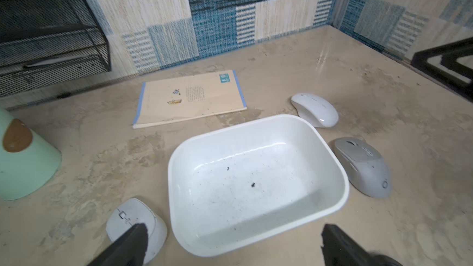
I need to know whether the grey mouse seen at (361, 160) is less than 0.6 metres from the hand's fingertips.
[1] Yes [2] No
1
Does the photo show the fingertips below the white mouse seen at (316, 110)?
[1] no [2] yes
2
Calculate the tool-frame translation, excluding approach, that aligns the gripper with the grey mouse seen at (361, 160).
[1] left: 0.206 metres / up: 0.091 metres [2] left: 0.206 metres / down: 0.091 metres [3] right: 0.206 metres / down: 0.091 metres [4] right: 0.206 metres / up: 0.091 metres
3
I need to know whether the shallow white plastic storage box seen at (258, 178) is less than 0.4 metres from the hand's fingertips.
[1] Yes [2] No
1
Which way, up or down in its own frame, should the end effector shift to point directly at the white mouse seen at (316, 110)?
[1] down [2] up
1
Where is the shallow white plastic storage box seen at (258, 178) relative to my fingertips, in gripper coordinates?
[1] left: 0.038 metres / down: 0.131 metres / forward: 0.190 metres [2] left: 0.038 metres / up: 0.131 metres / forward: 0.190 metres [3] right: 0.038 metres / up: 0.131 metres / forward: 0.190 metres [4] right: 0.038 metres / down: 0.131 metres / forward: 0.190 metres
4
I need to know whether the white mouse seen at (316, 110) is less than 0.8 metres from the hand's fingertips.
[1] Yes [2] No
1
